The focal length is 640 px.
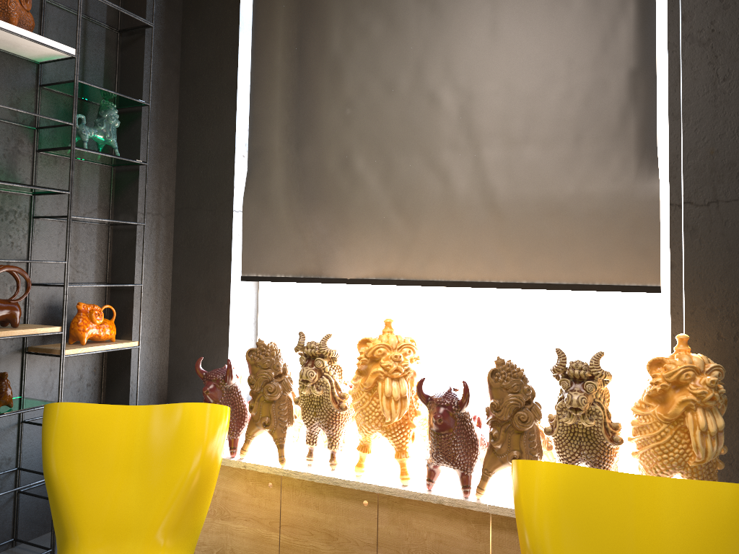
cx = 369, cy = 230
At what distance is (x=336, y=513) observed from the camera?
262 centimetres

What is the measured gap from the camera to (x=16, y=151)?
3133mm

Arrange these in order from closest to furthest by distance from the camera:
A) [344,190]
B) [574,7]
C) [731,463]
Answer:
[731,463]
[574,7]
[344,190]

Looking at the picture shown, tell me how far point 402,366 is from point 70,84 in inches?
86.8

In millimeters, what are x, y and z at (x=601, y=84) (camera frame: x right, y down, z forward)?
(1047, -659, 2881)

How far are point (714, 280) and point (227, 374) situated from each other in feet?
6.63

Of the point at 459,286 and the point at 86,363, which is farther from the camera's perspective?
the point at 86,363

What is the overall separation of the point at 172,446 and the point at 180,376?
162 centimetres

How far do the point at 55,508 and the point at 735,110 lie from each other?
284cm

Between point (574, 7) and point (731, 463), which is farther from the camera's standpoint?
point (574, 7)

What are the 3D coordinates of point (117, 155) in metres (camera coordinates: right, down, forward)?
(-1.36, -0.41, 3.46)

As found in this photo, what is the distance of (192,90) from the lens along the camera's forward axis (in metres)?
3.88

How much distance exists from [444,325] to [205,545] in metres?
1.55

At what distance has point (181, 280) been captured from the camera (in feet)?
12.5

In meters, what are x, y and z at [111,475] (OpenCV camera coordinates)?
(-0.89, 0.84, 2.20)

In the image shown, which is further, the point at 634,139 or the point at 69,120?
the point at 69,120

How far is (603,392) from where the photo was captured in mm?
2250

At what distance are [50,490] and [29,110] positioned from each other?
1.92 meters

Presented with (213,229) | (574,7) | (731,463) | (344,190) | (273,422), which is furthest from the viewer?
(213,229)

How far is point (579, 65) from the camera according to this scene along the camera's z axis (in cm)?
293

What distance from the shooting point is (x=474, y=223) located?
3075 mm

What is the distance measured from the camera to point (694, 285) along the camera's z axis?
2473mm

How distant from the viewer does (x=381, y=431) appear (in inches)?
99.2
